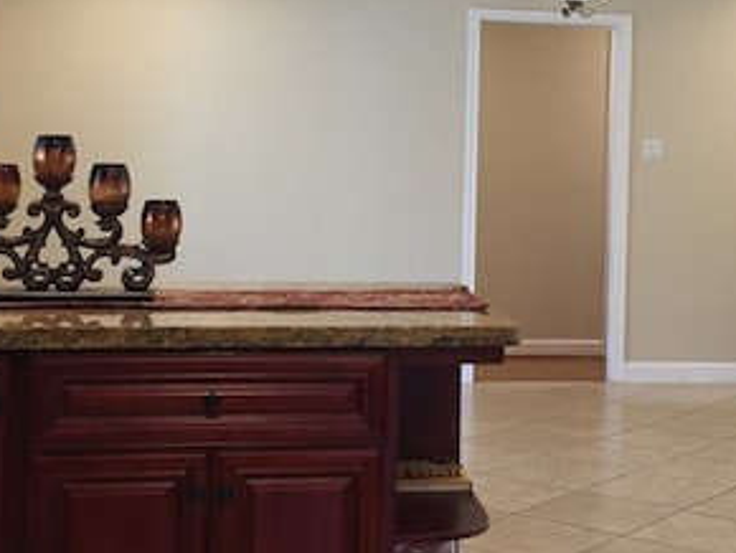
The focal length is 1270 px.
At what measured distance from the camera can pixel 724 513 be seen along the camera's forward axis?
4.48 meters

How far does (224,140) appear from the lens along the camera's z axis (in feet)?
22.1

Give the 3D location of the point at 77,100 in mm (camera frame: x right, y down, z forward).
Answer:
(-1499, -921, 6704)

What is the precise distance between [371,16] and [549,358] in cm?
253

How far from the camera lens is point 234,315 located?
253 cm

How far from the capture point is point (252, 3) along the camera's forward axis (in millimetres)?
6689

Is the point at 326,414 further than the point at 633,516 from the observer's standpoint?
No

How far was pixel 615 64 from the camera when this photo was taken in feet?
22.7

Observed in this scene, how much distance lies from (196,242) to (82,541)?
4.44m

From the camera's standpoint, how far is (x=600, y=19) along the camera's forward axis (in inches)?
271

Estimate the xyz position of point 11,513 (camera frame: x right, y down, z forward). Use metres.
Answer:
(-0.64, 0.42, 2.41)

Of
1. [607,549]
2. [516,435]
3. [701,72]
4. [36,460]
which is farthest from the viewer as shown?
[701,72]

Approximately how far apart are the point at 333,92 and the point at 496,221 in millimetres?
1724

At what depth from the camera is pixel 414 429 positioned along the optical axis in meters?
2.83

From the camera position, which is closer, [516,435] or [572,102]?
[516,435]

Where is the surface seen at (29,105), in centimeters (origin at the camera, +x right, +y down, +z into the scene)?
(-174, -89, 669)

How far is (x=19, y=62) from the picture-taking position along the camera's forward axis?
665cm

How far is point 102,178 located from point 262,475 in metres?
0.72

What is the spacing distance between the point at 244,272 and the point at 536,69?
93.4 inches

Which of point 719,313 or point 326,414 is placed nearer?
point 326,414

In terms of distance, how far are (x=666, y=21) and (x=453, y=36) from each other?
1.21 meters

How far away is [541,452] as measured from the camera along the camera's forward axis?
17.8 feet

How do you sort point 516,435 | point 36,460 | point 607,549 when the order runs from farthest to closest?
point 516,435 → point 607,549 → point 36,460
